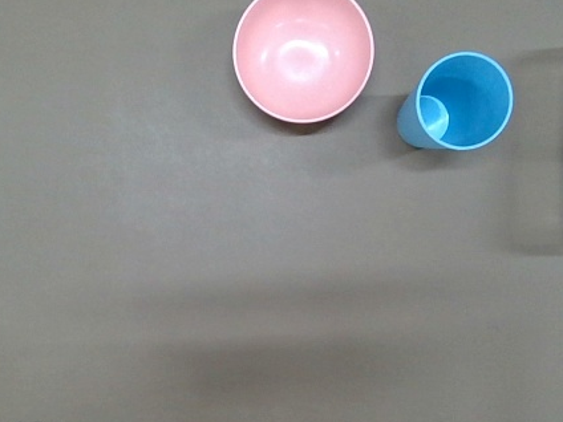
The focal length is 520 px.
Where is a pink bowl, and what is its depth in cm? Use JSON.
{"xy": [302, 43], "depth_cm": 53.2}
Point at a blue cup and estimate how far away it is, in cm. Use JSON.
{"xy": [458, 109], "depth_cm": 52.1}
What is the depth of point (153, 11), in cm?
54.7
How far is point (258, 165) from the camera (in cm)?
55.7
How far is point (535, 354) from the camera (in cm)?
56.5
